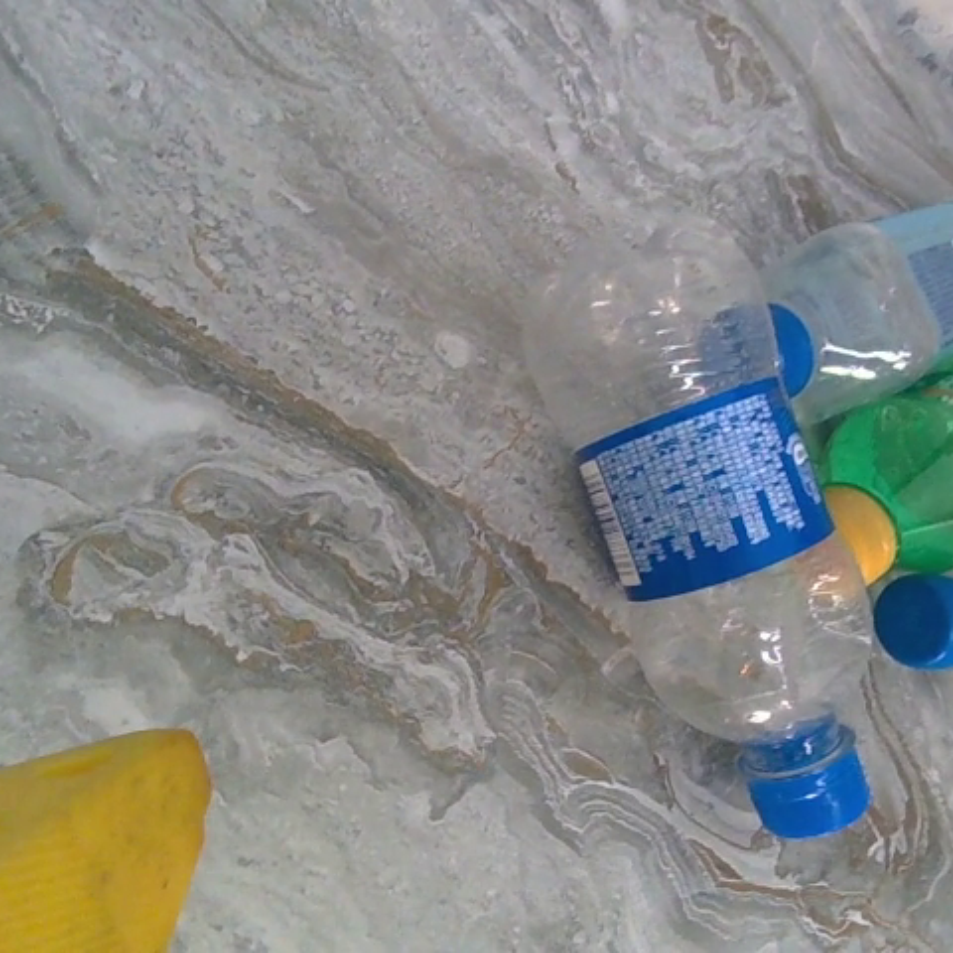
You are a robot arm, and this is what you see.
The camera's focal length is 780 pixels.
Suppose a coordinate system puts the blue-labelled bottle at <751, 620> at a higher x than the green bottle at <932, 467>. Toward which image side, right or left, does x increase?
left
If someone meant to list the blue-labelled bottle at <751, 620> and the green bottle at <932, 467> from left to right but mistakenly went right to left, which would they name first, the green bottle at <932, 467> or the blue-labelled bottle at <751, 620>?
the green bottle
